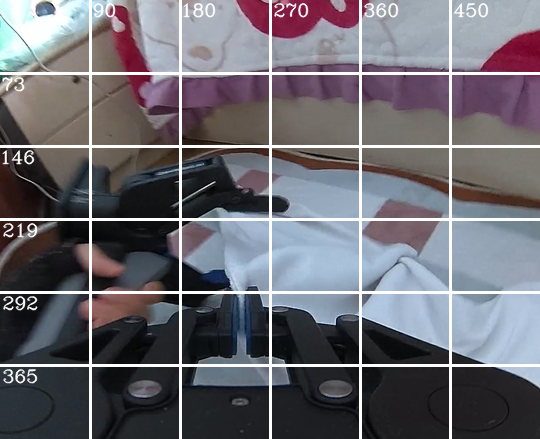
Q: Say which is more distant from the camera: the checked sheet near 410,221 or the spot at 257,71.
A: The spot at 257,71, I'd say.
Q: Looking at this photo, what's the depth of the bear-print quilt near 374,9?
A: The depth is 24.5cm.
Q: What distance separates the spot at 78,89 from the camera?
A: 59.4cm.
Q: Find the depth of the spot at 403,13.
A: The depth is 22.9cm.
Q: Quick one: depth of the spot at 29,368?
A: Somewhere near 5.2cm.
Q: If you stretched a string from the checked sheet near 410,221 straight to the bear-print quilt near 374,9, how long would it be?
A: Roughly 20.3cm.
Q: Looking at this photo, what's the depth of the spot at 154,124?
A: The spot at 154,124 sits about 66.6cm away.
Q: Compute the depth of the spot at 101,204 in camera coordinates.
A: I'd say 23.1cm.
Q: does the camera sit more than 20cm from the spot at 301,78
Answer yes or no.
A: yes
